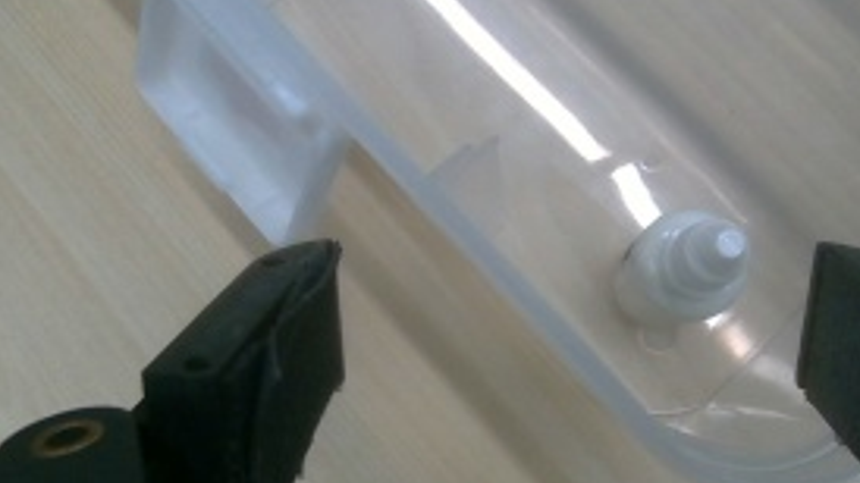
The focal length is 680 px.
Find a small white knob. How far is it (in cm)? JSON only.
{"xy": [688, 265], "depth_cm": 16.5}
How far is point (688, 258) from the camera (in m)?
0.16
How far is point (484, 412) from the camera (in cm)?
23.0
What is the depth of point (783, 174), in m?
0.24
